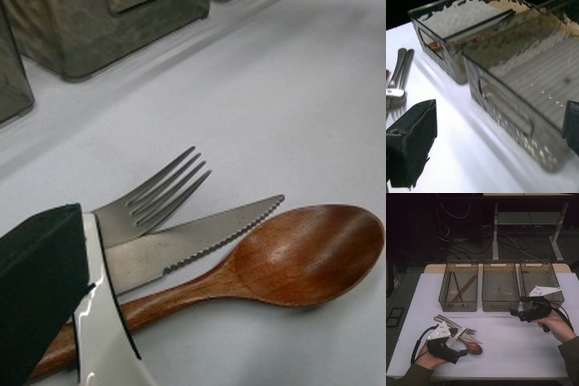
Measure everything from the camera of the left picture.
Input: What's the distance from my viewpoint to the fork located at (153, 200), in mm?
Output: about 166 millimetres
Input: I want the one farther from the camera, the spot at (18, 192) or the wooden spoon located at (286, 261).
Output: the spot at (18, 192)
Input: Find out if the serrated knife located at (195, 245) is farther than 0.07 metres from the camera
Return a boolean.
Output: true
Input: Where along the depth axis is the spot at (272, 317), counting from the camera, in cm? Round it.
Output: about 13 centimetres
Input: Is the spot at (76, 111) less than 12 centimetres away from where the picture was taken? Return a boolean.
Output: false
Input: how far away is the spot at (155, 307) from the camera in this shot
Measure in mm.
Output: about 122 millimetres
